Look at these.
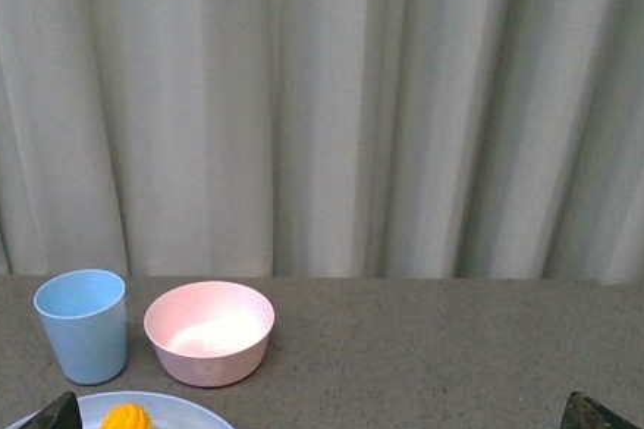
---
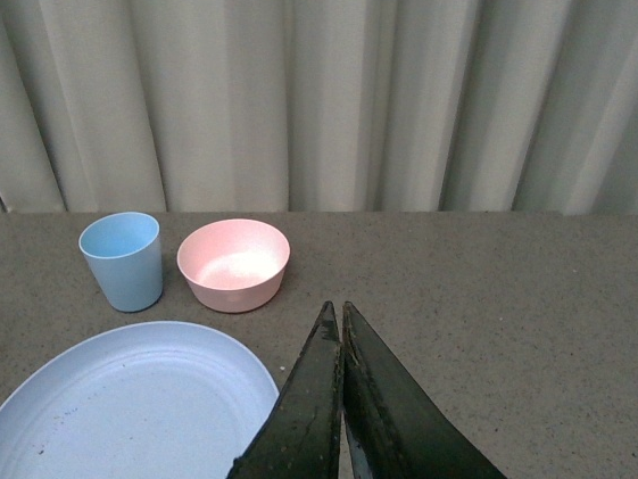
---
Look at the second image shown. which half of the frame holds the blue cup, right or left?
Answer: Left
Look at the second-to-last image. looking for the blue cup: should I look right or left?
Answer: Left
